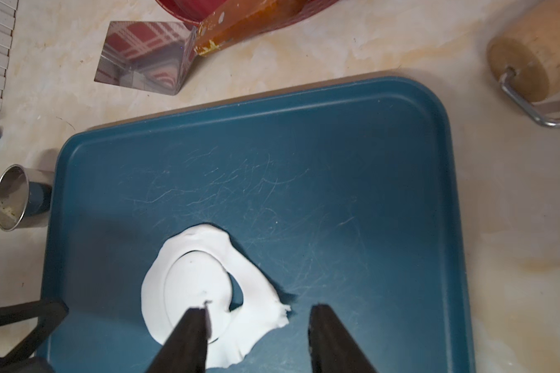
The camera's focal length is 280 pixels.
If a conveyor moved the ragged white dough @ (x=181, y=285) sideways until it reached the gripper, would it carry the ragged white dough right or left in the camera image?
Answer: right
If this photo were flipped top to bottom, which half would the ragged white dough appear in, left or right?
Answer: left
